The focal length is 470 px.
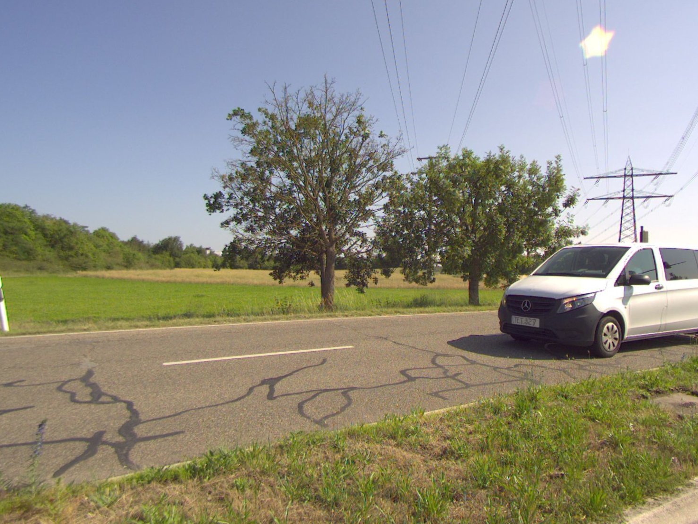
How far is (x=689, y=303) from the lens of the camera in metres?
8.46

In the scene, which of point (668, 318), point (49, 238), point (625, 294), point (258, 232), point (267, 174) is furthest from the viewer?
point (49, 238)

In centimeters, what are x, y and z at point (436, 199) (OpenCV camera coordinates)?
(343, -235, 1828)

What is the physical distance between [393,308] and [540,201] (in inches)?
338

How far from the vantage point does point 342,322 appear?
10011 millimetres

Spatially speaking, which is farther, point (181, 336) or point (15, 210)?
point (15, 210)

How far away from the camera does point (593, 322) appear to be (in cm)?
740

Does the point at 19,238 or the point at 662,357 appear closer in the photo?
the point at 662,357

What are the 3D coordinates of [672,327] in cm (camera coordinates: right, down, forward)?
(589, 115, 838)

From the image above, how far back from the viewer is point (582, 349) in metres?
7.57

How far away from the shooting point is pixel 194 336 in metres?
8.32

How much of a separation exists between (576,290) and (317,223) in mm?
7951

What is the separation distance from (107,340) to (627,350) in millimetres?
8498

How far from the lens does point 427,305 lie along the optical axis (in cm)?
1341

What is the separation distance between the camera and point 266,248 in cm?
1464

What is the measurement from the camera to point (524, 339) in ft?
28.0

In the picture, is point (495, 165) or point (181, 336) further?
point (495, 165)

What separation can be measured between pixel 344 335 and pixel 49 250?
80.6 meters

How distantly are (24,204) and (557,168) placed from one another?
8047cm

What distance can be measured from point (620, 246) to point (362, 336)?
503 cm

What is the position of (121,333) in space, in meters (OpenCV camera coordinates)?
(-4.03, 1.22, 8.36)

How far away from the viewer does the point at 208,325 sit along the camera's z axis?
9447 millimetres

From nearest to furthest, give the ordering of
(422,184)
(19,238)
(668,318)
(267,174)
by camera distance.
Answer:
(668,318) < (267,174) < (422,184) < (19,238)
